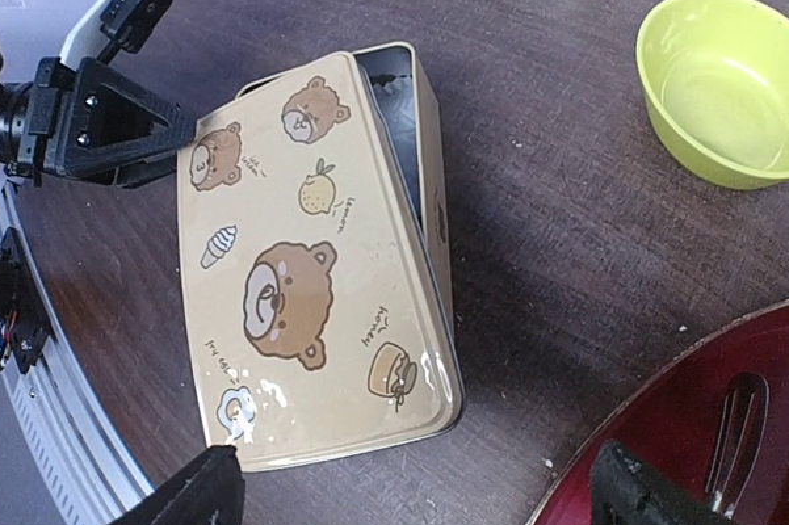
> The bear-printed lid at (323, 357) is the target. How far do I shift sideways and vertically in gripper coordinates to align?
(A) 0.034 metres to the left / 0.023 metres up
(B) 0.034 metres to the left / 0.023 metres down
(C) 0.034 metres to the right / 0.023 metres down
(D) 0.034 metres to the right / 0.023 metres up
B
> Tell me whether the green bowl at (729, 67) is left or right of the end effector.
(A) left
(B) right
B
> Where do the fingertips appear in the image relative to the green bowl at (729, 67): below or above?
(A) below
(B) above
A
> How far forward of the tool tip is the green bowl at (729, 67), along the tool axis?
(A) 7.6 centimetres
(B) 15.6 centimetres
B
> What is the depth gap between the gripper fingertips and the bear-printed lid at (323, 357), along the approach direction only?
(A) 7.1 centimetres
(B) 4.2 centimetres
A
